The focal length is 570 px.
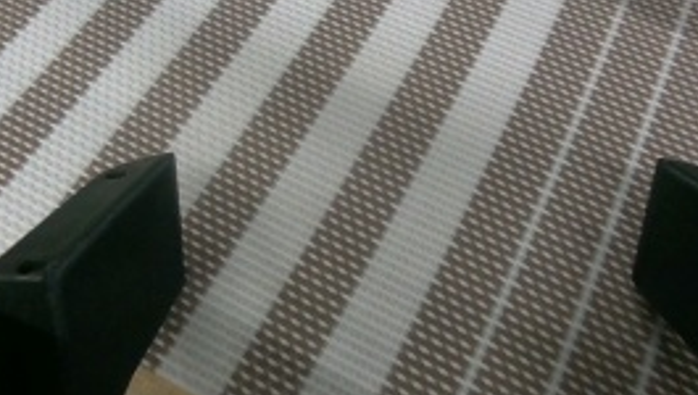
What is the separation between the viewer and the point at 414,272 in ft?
0.337

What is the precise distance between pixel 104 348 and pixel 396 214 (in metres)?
0.055

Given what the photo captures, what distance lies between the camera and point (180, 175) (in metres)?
0.110

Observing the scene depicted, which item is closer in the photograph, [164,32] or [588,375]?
[588,375]

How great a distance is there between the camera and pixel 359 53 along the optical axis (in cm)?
12.0

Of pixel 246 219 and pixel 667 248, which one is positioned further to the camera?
pixel 246 219

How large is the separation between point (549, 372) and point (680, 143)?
53 mm

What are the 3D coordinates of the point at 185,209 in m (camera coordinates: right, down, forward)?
(-0.031, 0.002, 0.108)

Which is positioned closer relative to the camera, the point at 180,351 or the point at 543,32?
the point at 180,351

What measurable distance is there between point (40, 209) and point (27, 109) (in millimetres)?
23

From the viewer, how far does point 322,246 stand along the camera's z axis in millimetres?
105

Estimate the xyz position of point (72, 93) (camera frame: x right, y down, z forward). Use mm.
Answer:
(-57, -22, 117)

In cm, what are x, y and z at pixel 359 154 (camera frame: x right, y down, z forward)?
(0.2, -0.9, 11.1)

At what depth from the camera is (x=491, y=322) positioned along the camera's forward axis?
0.099 m

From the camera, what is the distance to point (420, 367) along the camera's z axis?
0.097m

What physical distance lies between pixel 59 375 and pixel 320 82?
0.242ft

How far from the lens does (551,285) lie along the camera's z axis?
10.1 cm

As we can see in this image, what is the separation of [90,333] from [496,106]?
83 mm

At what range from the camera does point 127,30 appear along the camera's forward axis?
0.403 feet

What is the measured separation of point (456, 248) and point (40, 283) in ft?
0.223

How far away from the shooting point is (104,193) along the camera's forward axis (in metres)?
0.076
